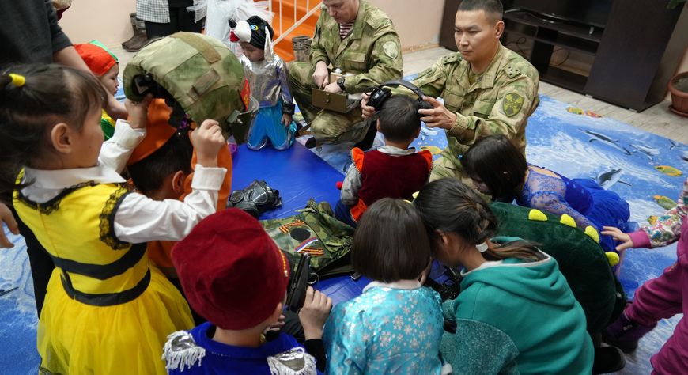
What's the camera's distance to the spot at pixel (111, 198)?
1.06 m
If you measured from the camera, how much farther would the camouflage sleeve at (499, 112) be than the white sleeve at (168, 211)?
0.81 m
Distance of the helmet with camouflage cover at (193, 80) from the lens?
1.19 m
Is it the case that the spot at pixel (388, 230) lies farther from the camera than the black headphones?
Nope
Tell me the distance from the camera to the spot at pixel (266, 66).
2.37 m
